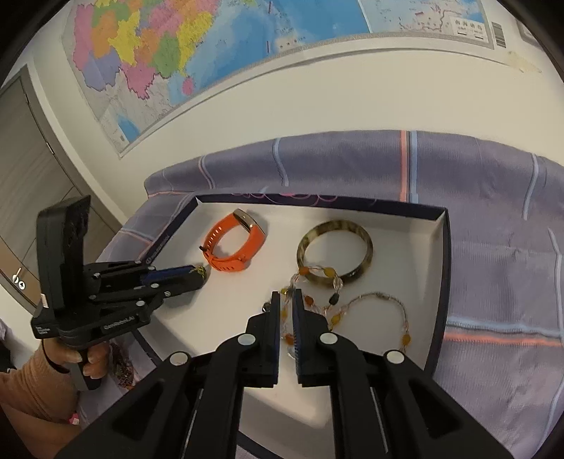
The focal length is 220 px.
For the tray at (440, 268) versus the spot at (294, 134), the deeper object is the spot at (294, 134).
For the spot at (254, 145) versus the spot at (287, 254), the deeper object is the spot at (254, 145).
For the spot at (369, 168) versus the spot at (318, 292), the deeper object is the spot at (369, 168).
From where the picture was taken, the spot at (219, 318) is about 6.8 inches away.
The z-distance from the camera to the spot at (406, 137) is 7.0 inches.
